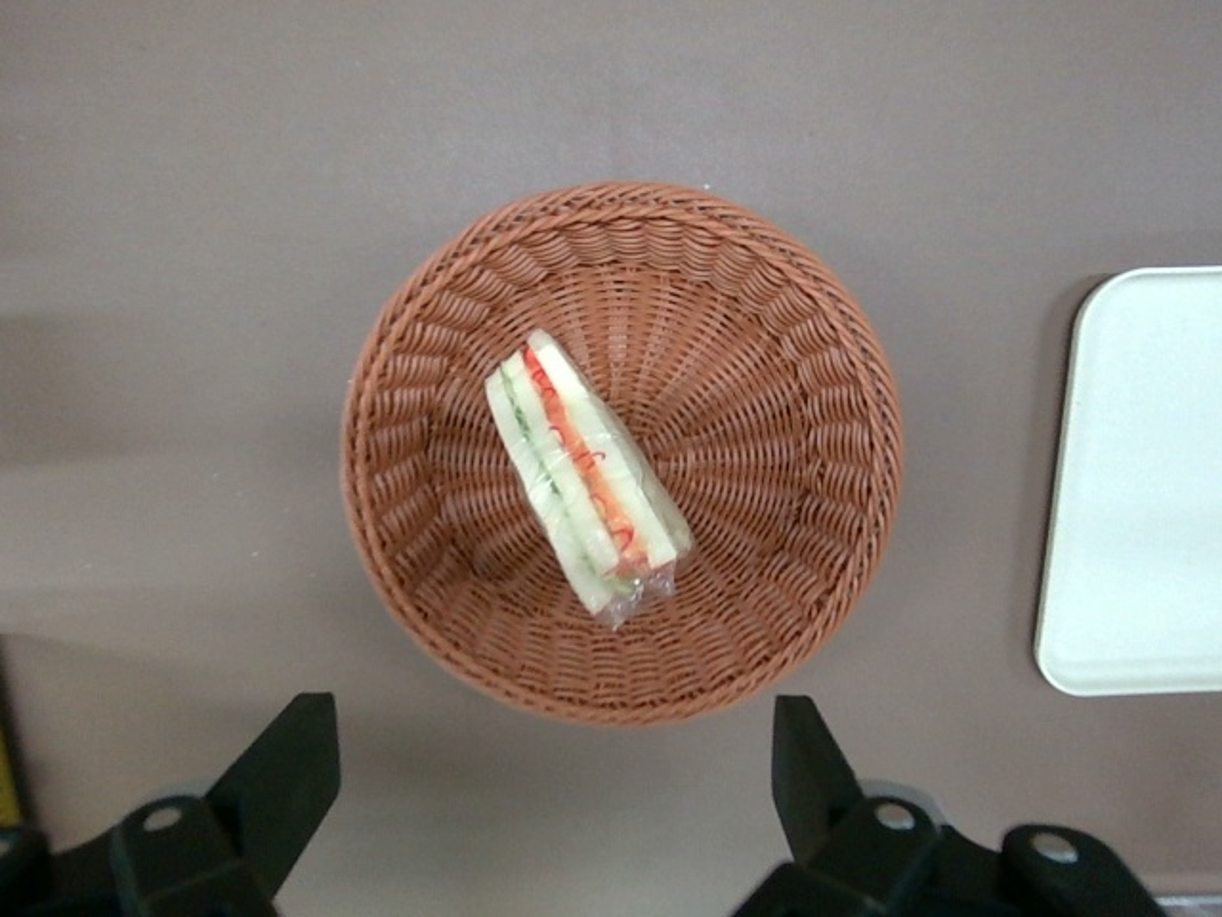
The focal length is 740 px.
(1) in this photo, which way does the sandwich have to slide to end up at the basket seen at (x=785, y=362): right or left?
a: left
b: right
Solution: b
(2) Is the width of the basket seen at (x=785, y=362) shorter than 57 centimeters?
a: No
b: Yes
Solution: b
